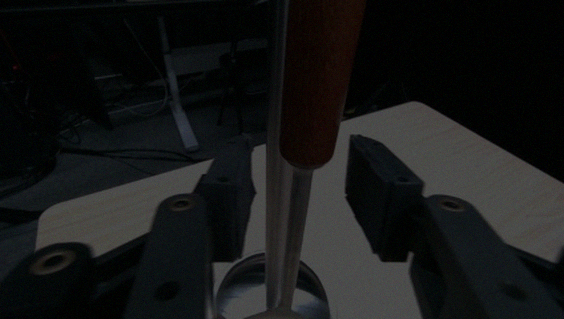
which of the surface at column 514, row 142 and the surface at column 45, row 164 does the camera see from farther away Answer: the surface at column 45, row 164
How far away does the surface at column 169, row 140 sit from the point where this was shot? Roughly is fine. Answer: ~1.6 m
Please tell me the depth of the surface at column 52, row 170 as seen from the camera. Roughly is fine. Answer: ~1.4 m
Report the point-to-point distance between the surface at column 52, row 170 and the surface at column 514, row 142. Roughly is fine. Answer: ~2.0 m
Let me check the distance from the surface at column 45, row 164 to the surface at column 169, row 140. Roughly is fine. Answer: ~0.6 m
